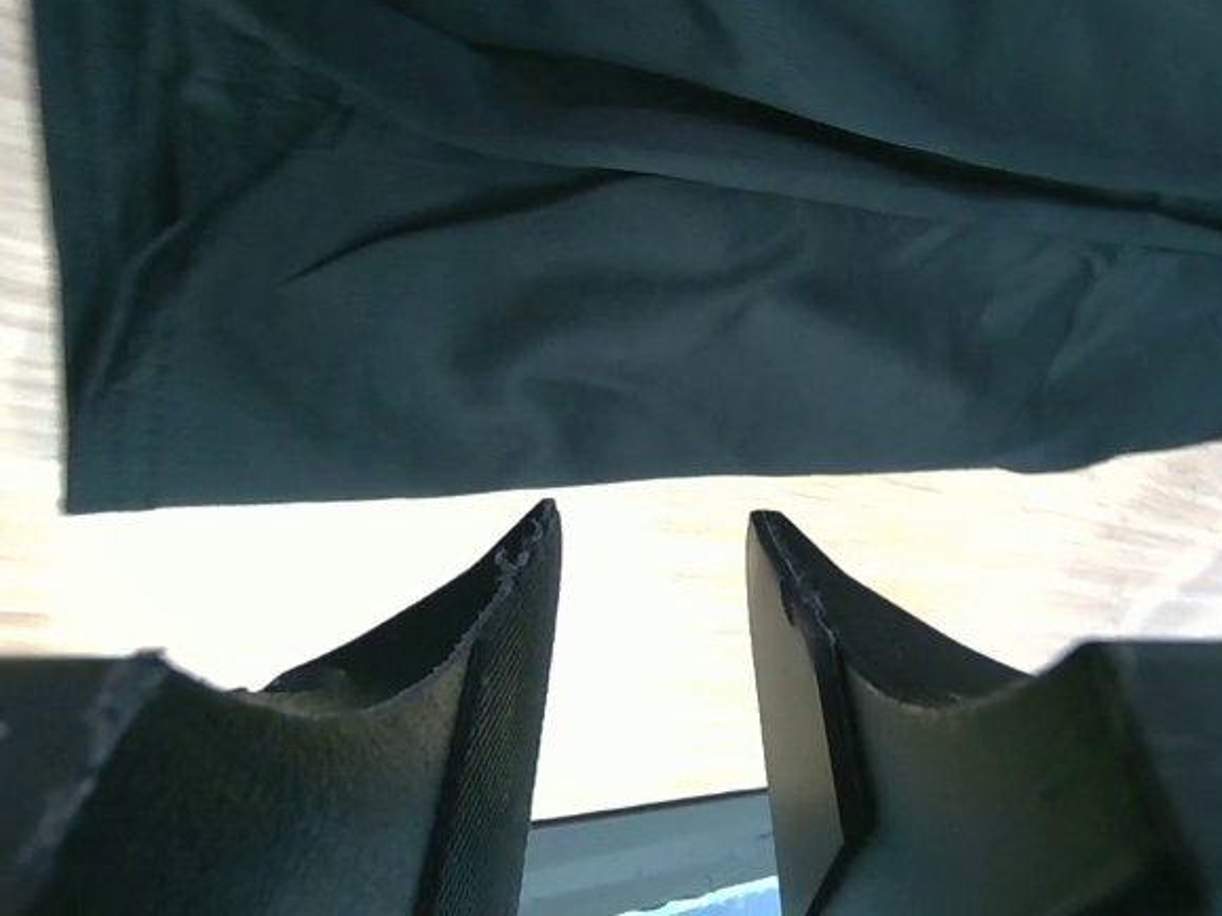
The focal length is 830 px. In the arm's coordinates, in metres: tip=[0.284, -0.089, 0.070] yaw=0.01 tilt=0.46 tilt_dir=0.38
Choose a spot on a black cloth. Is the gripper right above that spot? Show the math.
Black cloth: at (634, 283)
Going straight down, the gripper lands at: (563, 356)
Error right in the picture: about 0.017 m
Error up in the picture: about 0.015 m
Picture right, in the arm's axes = (cos(yaw), sin(yaw)) = (cos(0.01), sin(0.01)) = (1.000, 0.010)
Picture up, in the arm's axes = (-sin(yaw), cos(yaw)) = (-0.010, 1.000)
Move = error right * picture right + error up * picture up = 0.017 * (1.000, 0.010) + 0.015 * (-0.010, 1.000) = (0.017, 0.015) m
Target = tip + move = (0.284, -0.089) + (0.017, 0.015) = (0.301, -0.074) m
Length of the move = sqrt(0.017^2 + 0.015^2) = 0.023 m
Lined up (within 0.02 m)? 0.023 >= 0.02, so no
